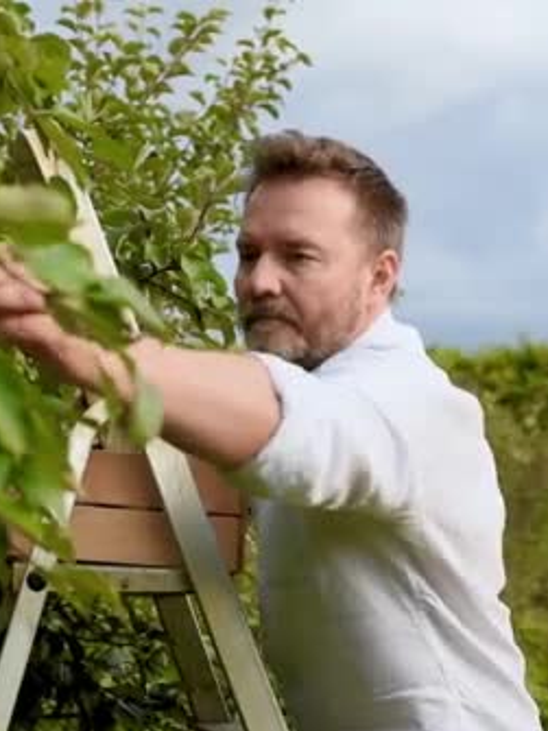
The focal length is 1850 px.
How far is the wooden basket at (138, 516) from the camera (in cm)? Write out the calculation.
Endpoints: (73, 507), (246, 525)
Actual size ≈ 20.4 cm
Size in pixels = √((246 − 73)² + (525 − 507)²) = 174 px
Depth = focal length × actual size / size in pixels = 1850 × 20.4 / 174 = 216.9 cm
